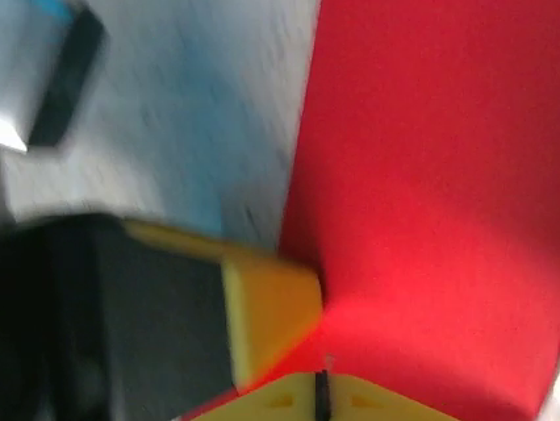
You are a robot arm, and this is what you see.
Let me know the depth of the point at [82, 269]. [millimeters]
Roughly 137mm
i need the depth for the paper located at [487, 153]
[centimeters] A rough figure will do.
Roughly 12cm
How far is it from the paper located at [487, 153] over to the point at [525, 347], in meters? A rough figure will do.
Roughly 0.05m
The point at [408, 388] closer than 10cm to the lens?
Nope
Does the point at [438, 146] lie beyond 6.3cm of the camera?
Yep
